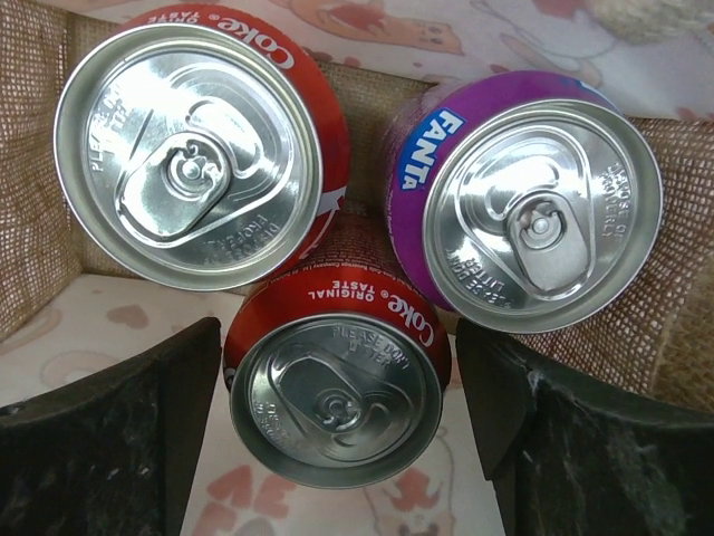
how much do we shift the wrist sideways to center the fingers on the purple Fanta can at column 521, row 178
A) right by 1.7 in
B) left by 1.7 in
A)

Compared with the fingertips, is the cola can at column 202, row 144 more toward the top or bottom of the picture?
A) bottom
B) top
B)

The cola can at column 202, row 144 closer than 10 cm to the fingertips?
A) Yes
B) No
A)

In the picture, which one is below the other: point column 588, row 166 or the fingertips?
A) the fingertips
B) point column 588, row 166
A)

